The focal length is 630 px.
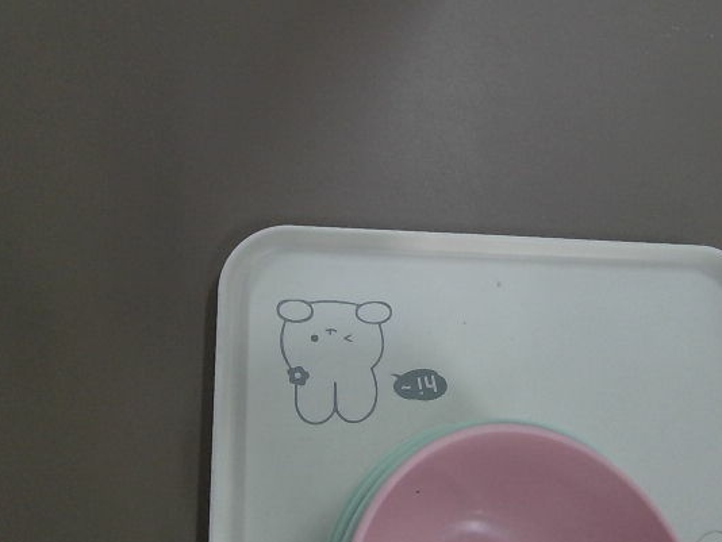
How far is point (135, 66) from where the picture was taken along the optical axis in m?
0.340

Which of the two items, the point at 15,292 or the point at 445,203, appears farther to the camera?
the point at 445,203

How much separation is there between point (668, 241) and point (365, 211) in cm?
18.4

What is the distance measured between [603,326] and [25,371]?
298mm

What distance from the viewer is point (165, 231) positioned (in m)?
0.319

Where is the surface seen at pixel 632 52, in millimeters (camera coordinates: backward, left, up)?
(-408, -173, 140)

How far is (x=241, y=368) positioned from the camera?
306 mm

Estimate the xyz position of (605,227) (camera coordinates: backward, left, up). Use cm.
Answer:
(-36.9, -14.2, 2.5)

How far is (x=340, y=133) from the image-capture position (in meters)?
0.352

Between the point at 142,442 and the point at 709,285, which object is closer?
the point at 142,442

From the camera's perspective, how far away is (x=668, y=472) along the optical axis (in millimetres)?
336

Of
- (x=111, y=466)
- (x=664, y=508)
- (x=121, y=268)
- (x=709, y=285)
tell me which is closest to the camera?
(x=111, y=466)

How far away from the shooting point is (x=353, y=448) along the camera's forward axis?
1.007 feet

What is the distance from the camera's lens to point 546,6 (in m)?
0.404

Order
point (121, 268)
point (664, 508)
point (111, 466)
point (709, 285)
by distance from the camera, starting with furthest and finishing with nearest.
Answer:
1. point (709, 285)
2. point (664, 508)
3. point (121, 268)
4. point (111, 466)

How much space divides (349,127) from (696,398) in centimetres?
24.7

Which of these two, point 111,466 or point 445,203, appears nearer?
point 111,466

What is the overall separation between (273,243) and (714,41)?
32.8 centimetres

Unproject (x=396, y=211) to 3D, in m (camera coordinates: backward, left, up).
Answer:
(-0.346, -0.020, 0.033)

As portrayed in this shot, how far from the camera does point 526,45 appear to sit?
39.2cm

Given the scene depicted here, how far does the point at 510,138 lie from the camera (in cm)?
37.2

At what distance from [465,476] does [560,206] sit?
0.173 meters

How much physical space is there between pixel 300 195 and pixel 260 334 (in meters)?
0.079
